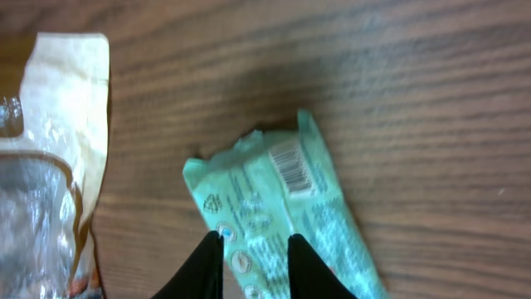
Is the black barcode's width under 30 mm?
yep
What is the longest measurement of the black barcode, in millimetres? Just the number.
25
